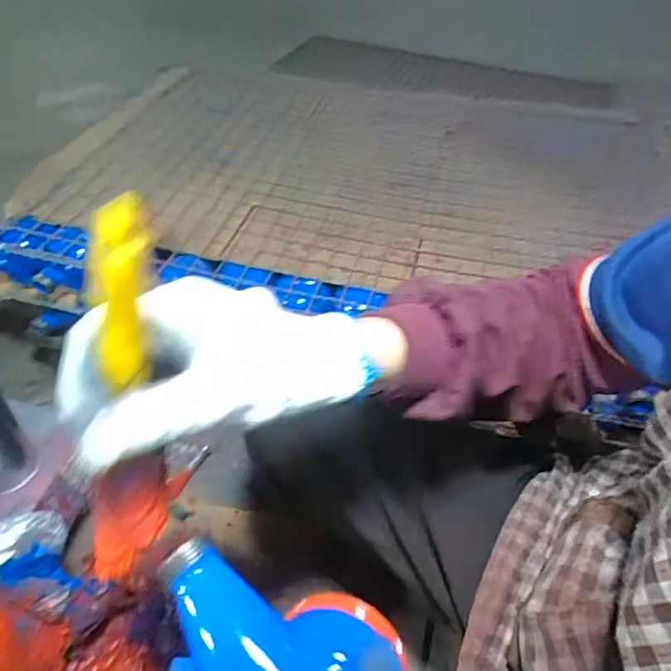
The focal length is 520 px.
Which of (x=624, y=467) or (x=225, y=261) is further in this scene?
(x=225, y=261)

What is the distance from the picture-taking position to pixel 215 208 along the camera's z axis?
2.713ft

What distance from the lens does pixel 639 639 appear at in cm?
26.0

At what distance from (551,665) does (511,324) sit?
8.66 inches

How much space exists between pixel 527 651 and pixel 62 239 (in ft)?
2.463

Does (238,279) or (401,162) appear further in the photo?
(401,162)

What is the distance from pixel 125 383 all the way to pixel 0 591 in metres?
0.400

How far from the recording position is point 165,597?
0.705m

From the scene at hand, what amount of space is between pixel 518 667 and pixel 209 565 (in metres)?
0.249

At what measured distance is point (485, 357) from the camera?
1.010ft

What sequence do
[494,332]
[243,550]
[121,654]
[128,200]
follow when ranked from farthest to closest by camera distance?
[243,550], [121,654], [494,332], [128,200]

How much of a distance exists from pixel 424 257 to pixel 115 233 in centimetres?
62.2

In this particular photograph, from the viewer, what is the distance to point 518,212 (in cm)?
89.5

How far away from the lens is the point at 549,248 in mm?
796

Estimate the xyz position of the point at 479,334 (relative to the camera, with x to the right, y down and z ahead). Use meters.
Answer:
(0.084, -0.001, 0.303)

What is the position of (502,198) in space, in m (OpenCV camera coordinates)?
(0.298, -0.245, 0.925)

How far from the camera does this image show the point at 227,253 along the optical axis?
753mm

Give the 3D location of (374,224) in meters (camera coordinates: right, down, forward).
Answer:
(0.062, -0.180, 0.835)

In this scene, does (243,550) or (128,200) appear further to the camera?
(243,550)

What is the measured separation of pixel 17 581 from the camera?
0.489 metres

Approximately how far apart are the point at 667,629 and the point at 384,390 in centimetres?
17.8

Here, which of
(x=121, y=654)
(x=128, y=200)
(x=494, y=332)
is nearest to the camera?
(x=128, y=200)

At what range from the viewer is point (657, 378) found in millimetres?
300
